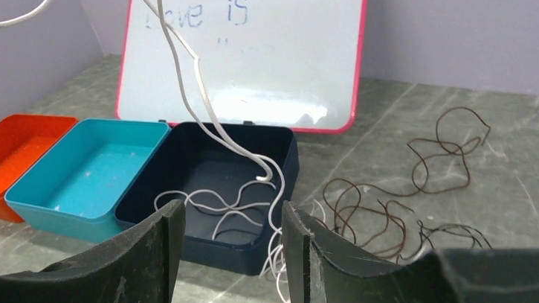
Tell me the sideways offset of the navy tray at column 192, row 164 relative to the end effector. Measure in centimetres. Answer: left 7.6
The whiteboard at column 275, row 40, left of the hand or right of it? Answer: right
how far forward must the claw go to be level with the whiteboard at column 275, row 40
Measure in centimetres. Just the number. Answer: 36.5
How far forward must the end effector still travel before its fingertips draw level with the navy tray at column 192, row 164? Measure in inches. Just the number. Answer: 9.4
